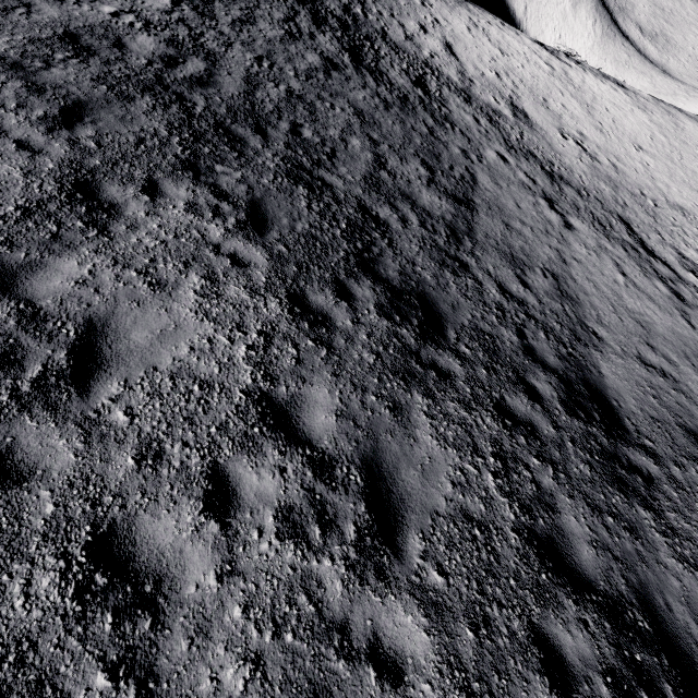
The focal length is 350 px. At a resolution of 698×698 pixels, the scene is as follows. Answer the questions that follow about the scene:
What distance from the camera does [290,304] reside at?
19.6 ft

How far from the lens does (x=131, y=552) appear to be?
3318 millimetres

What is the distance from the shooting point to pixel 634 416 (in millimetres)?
7445

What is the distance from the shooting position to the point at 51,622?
2.87 m

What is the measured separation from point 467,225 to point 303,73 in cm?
818

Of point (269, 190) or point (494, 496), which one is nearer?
point (494, 496)

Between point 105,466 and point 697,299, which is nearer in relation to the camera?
point 105,466

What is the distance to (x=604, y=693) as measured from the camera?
12.5 ft

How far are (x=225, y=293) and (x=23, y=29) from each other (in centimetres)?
866

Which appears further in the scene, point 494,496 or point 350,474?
point 494,496

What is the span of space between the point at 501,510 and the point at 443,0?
34.9 m

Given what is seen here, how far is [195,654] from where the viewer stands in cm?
302

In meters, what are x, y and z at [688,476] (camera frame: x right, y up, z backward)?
(6.48, -2.42, -6.66)

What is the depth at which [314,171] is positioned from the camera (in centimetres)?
913

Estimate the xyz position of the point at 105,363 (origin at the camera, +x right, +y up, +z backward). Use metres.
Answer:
(-3.06, -0.18, -4.38)

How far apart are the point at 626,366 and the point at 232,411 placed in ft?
31.0

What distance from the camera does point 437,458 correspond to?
5.12 metres

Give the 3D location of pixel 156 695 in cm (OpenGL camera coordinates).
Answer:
(-155, -278, -280)

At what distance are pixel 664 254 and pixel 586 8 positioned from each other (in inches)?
4115

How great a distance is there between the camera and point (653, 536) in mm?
5492

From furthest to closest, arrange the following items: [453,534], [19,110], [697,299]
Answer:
1. [697,299]
2. [19,110]
3. [453,534]

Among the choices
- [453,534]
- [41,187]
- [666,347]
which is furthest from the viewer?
[666,347]

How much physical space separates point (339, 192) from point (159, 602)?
872cm
